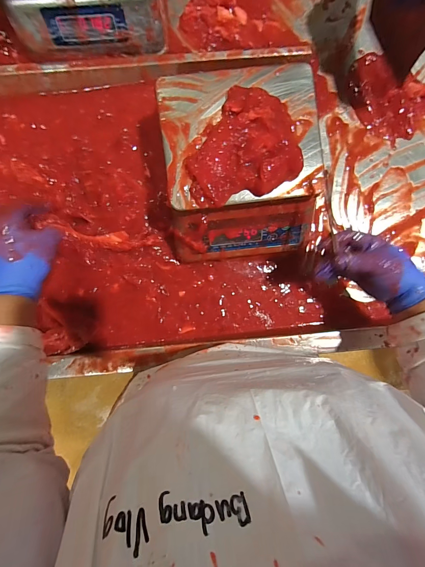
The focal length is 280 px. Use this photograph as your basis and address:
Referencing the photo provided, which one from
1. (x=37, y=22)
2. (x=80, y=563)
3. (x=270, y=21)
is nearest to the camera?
(x=80, y=563)

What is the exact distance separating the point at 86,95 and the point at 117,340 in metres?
0.437

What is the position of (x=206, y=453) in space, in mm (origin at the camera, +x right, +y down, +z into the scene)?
(-4, 117, 196)

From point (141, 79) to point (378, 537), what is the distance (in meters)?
0.622

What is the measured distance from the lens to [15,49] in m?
0.507

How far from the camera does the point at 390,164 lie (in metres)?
0.545

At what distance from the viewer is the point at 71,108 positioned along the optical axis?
0.503 meters

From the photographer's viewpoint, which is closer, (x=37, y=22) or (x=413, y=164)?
(x=37, y=22)

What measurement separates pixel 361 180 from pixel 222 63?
1.066ft

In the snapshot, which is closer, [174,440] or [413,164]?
[174,440]

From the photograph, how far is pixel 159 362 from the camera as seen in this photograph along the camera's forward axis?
493 mm

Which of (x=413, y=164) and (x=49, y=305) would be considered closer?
(x=49, y=305)

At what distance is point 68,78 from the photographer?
1.596 feet

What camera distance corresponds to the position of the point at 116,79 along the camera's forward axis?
48.8 cm

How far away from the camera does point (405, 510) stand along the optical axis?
16.1 centimetres

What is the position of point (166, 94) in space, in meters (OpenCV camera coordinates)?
(-0.065, -0.267, 0.401)

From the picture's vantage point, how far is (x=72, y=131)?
0.506 metres

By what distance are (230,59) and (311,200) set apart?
279 mm

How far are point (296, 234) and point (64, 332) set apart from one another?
1.399 ft

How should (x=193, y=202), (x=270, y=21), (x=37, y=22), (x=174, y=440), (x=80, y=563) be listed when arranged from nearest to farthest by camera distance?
(x=80, y=563) → (x=174, y=440) → (x=193, y=202) → (x=37, y=22) → (x=270, y=21)

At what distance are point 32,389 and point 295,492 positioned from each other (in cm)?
29.9

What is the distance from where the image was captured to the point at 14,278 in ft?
1.108

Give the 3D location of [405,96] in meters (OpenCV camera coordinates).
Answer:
(0.359, -0.348, 0.527)
